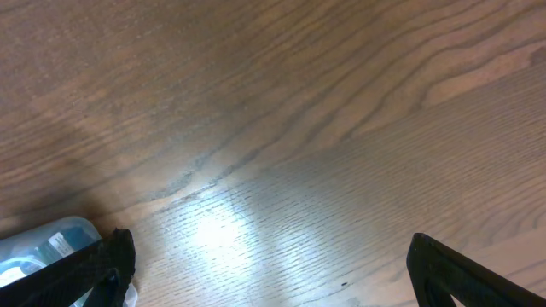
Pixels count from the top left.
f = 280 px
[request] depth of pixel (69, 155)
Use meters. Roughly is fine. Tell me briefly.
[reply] Measured from the camera, pixel (69, 155) is 0.23 meters away.
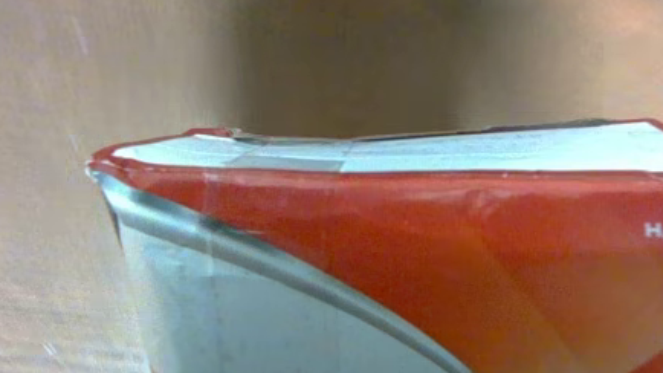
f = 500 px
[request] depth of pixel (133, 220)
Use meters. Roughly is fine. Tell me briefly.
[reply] Measured from the camera, pixel (133, 220) is 0.06 meters away.
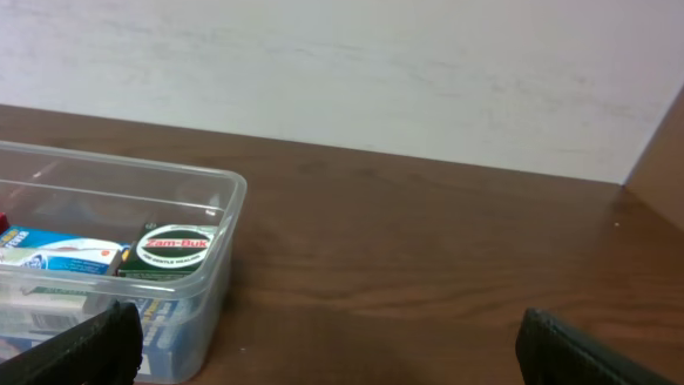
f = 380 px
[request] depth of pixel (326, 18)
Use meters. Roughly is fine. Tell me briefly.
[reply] Measured from the camera, pixel (326, 18) is 0.52 meters away.
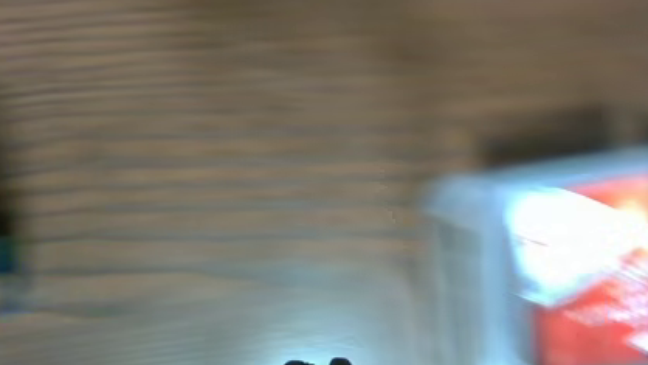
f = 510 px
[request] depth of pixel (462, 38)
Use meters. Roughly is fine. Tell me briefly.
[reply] Measured from the camera, pixel (462, 38) is 0.24 meters away.
